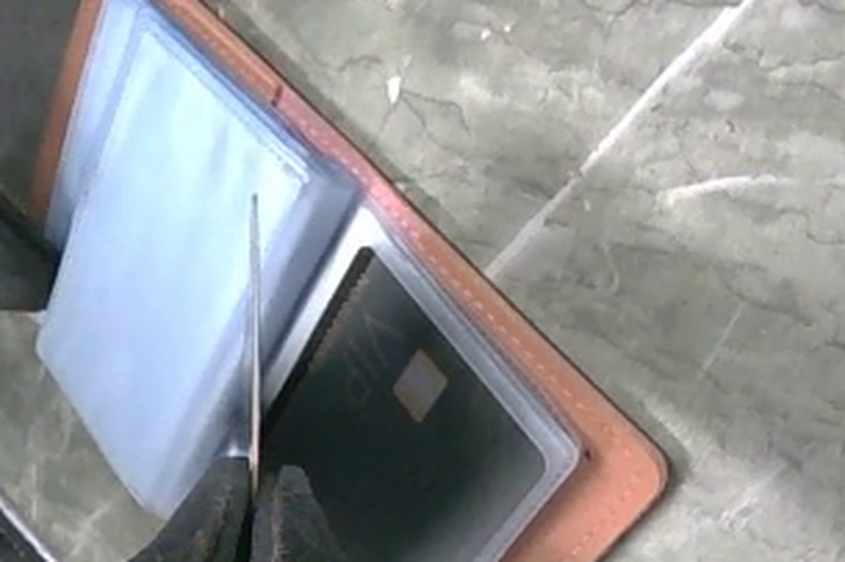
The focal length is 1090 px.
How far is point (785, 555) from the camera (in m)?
0.159
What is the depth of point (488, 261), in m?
0.186
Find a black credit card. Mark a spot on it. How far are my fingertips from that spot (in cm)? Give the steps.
Where the fingertips would meet: pixel (280, 470), depth ≈ 14.9 cm
Black credit card: pixel (422, 466), depth ≈ 19.4 cm
Ahead = object depth − fingertip depth = 19.4 − 14.9 = 4.5 cm
Right of the fingertips ≈ 2.4 cm
Down from the fingertips ≈ 0.4 cm
Straight-line distance = √(ahead² + right² + down²) = √(4.5² + 2.4² + 0.4²) = 5.1 cm
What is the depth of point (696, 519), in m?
0.168
